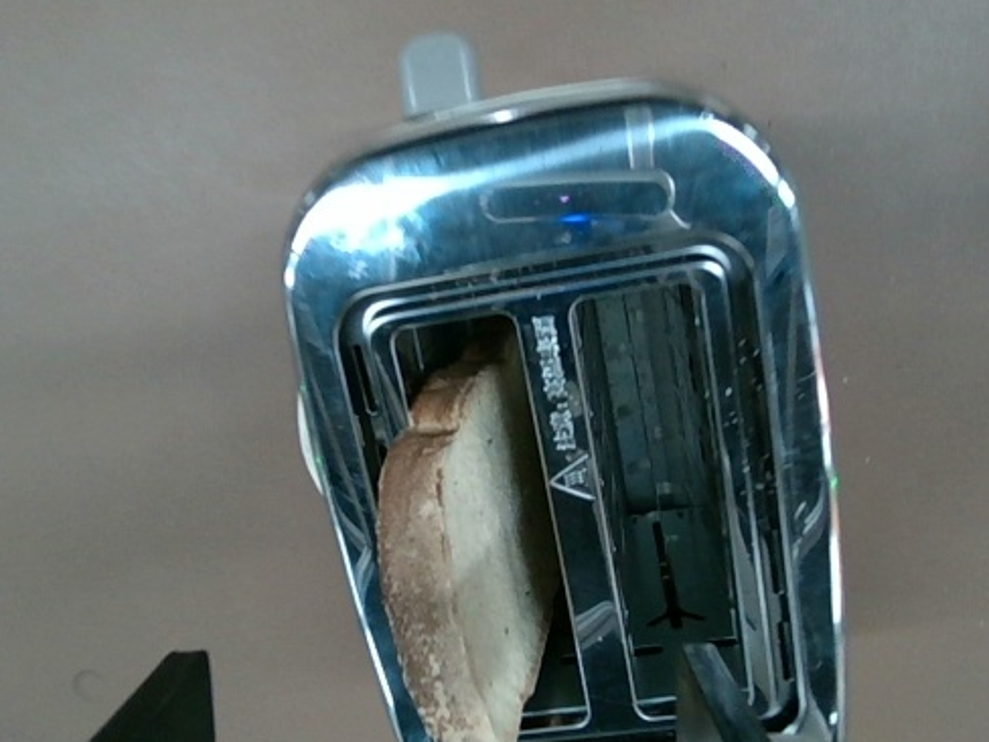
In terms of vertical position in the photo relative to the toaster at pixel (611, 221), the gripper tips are further down.
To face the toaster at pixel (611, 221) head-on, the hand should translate 4 cm right and 10 cm up.
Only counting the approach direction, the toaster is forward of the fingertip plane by 5 cm.
